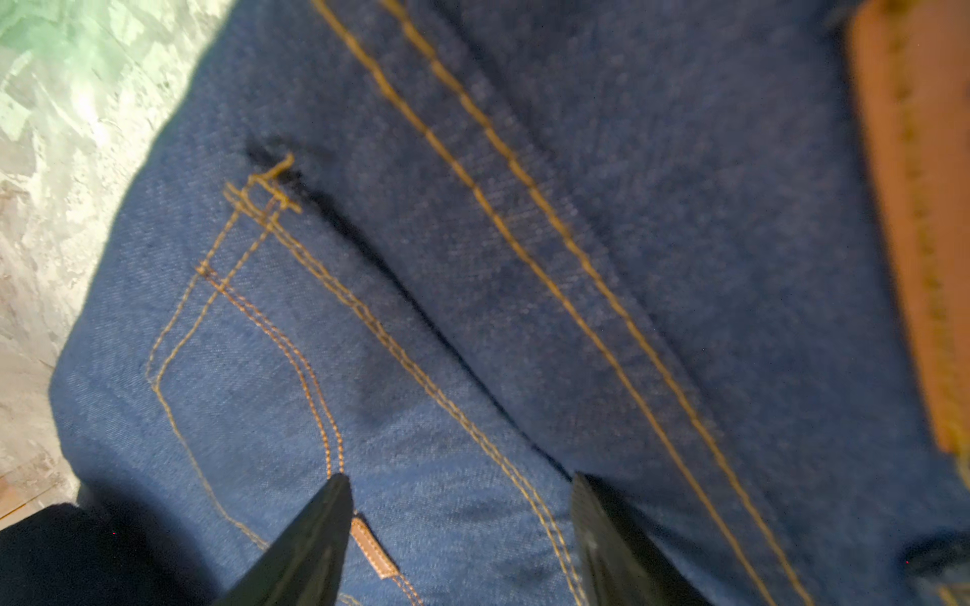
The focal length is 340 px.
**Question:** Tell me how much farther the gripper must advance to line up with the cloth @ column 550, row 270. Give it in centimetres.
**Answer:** Approx. 0.8 centimetres.

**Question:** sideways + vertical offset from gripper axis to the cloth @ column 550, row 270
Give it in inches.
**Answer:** Go 0.8 inches to the right and 2.3 inches up.

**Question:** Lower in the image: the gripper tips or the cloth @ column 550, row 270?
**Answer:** The gripper tips are lower in the image.

